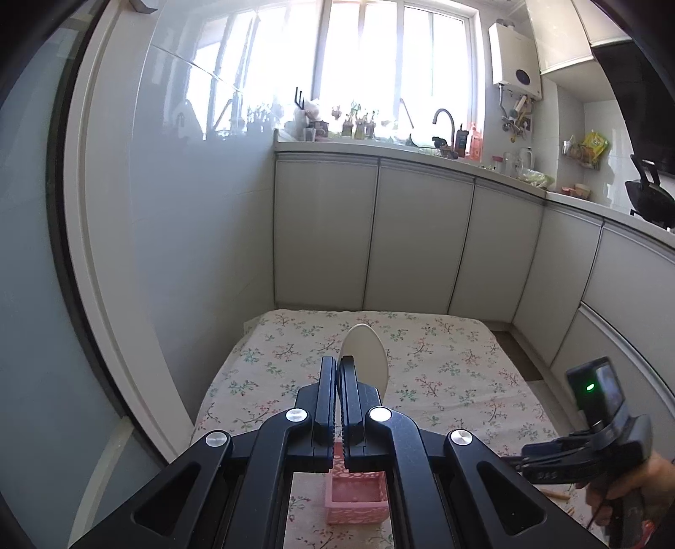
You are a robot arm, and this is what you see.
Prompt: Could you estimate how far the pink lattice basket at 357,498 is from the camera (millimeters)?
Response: Around 250 mm.

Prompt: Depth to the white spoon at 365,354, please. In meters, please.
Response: Around 0.140 m.

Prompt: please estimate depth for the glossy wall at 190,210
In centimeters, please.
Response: Around 44.6 cm.

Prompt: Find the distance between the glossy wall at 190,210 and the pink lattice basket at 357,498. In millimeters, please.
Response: Around 567 mm.

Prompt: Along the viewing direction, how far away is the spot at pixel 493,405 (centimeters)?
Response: Around 39.7 cm.

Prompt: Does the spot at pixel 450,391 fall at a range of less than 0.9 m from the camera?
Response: Yes.

